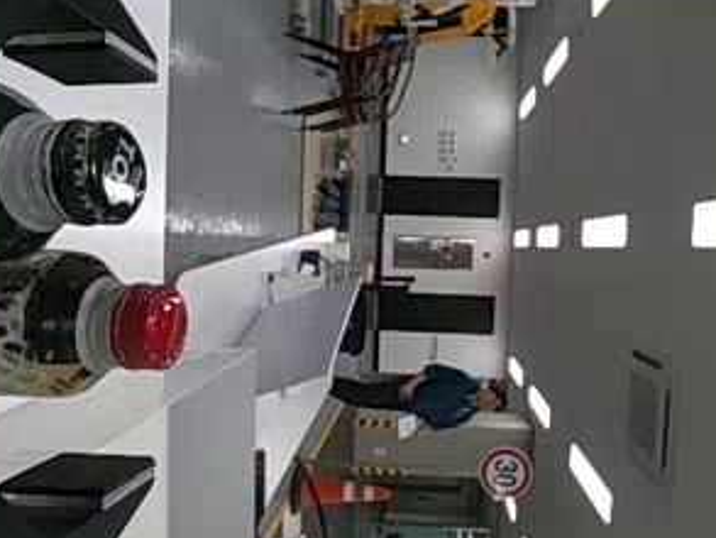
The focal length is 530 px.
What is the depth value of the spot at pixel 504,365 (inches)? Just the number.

318.3

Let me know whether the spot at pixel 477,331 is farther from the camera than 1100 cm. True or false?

False.

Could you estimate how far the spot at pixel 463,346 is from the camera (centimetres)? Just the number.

785.6

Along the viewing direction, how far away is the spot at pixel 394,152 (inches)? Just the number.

304.8

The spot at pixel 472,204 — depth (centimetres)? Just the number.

778.1

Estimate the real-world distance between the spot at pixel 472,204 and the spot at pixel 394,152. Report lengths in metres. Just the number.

1.384

